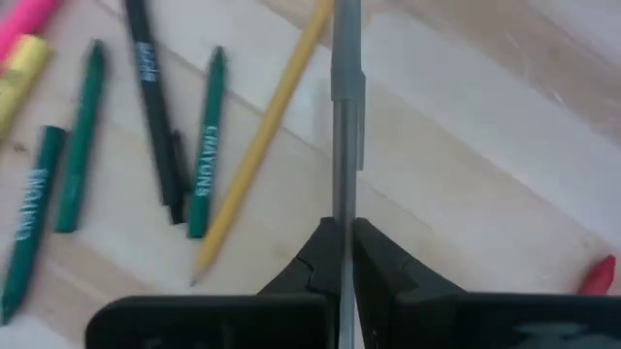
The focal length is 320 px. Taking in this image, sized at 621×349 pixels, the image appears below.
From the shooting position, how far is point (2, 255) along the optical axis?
5.45 inches

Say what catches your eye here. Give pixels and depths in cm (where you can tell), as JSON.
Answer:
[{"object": "thin grey pen", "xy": [345, 115]}, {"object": "yellow pencil", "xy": [259, 136], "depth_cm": 14.7}]

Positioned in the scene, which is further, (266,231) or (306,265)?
(266,231)

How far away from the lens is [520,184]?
0.15 metres

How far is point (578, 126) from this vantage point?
6.12 inches

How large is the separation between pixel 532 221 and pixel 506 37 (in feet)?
0.30

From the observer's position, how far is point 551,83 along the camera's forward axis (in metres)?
0.16

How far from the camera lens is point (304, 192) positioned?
0.15 meters

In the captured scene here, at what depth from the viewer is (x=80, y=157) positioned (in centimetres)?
13.8

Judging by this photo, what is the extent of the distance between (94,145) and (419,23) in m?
0.17

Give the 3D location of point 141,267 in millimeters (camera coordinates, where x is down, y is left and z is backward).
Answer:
(41, 77, -141)

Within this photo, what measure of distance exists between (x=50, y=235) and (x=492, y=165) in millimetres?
207

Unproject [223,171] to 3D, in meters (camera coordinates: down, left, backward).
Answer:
(-0.002, 0.041, -0.145)

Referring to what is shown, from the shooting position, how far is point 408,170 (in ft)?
0.49

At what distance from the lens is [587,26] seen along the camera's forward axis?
15.9 centimetres

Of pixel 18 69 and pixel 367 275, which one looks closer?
pixel 367 275

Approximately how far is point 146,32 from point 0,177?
0.303ft
